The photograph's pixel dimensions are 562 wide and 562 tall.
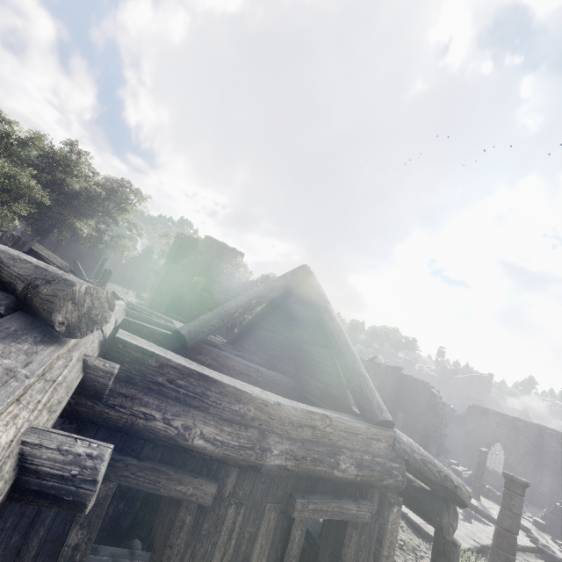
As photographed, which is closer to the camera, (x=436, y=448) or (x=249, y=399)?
(x=249, y=399)

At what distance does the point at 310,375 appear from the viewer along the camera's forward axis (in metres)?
6.48

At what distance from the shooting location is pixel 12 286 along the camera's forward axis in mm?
2496

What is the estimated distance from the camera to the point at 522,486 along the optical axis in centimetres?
816

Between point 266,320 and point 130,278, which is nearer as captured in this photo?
point 266,320

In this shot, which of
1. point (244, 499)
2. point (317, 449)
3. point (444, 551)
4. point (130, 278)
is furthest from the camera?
point (130, 278)

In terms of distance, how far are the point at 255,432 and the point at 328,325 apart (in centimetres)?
350

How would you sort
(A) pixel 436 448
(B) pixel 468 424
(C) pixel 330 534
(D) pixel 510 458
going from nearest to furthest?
(C) pixel 330 534
(A) pixel 436 448
(D) pixel 510 458
(B) pixel 468 424

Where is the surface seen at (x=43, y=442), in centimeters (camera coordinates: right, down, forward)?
(-118, 80, 139)

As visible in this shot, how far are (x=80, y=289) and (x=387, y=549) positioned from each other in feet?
17.3

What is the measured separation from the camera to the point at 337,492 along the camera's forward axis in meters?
3.96

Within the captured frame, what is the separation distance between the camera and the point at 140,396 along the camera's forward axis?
293 centimetres

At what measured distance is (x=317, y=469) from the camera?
3689 millimetres

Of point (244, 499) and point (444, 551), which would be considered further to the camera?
point (444, 551)

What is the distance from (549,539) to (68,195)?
3211 cm

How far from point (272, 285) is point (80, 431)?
202 inches

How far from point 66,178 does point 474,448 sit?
141ft

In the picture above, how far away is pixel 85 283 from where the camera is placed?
7.48 feet

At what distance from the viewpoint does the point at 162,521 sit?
3227 mm

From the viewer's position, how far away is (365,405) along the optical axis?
467 centimetres

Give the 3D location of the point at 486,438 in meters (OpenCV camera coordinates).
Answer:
(22.24, 17.02, 30.34)

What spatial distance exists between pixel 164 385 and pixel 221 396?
66cm

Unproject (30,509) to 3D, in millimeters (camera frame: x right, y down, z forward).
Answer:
(-2197, 2005, 2463)
